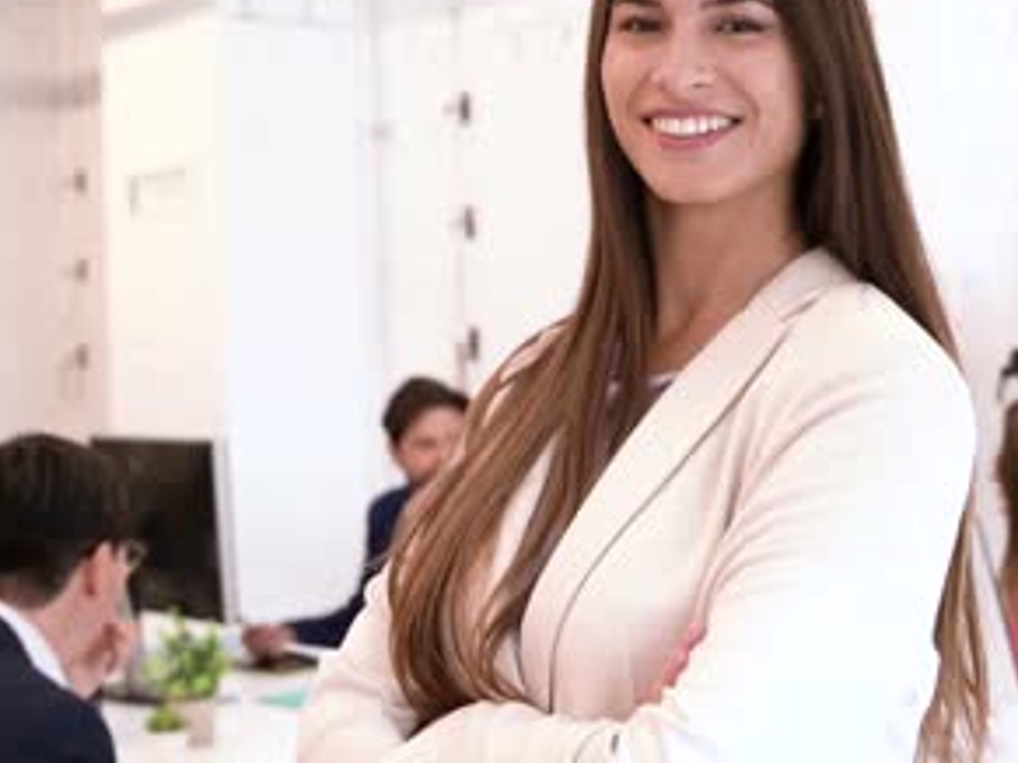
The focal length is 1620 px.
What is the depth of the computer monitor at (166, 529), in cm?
283.8
